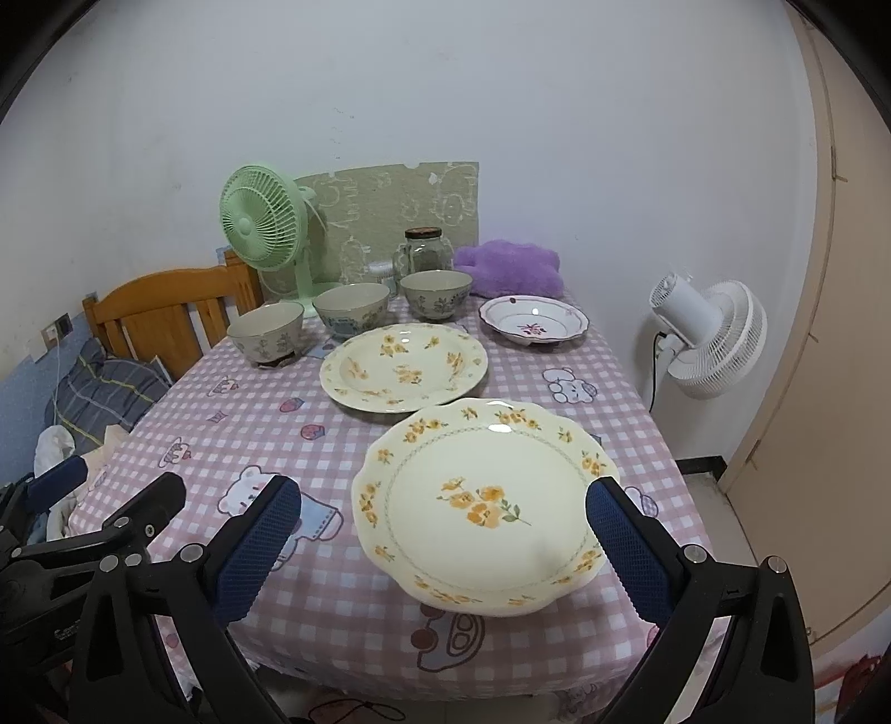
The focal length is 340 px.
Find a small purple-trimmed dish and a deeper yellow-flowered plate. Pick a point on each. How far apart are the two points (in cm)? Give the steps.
Small purple-trimmed dish: pixel (527, 320), depth ~ 57.4 cm
Deeper yellow-flowered plate: pixel (397, 368), depth ~ 45.7 cm
Offset across the image ~ 22.5 cm
Depth offset = 57.4 - 45.7 = 11.7 cm
Distance = sqrt(offset across the image**2 + depth offset**2) = sqrt(22.5**2 + 11.7**2) = 25.4 cm
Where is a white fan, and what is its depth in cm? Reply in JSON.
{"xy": [719, 328], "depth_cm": 53.5}
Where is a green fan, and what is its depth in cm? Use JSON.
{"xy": [264, 219], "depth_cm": 48.7}
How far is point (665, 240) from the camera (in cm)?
65.4
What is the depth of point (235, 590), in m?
0.062
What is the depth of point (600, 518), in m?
0.098
